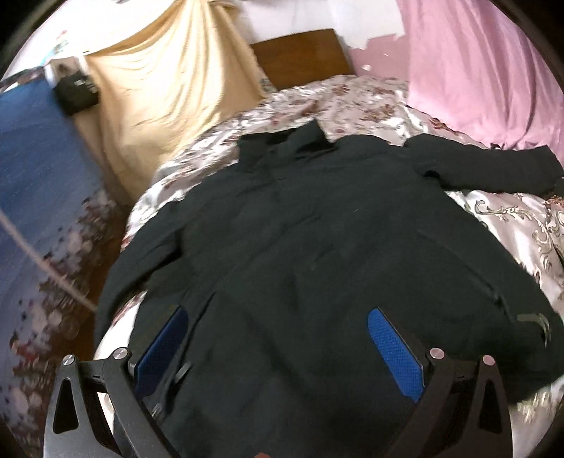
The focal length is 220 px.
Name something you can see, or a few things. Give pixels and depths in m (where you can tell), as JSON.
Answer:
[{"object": "black padded zip-front jacket", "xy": [316, 253], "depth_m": 0.299}, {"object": "wooden headboard", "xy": [299, 52]}]

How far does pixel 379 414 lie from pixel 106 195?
4.617 feet

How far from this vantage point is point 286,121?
2.543ft

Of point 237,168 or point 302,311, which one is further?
point 237,168

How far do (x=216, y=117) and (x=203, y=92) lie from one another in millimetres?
245

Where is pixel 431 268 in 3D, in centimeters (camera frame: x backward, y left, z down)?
(-19.9, -17.1, 2.5)

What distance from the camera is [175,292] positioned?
0.310 metres

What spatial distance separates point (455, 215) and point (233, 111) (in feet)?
4.438

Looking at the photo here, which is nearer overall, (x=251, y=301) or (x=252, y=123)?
(x=251, y=301)

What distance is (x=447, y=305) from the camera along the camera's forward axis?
0.158 m

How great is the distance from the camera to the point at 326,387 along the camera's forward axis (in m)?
0.150

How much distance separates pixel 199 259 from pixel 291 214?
0.180 meters

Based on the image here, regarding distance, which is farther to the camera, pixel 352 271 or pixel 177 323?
pixel 352 271

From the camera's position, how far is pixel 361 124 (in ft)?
2.033

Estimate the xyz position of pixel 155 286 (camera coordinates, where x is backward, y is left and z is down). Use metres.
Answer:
(-0.312, 0.201, 0.067)

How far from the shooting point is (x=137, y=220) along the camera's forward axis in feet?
1.865

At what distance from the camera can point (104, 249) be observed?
0.827m

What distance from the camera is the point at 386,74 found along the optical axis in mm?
1002
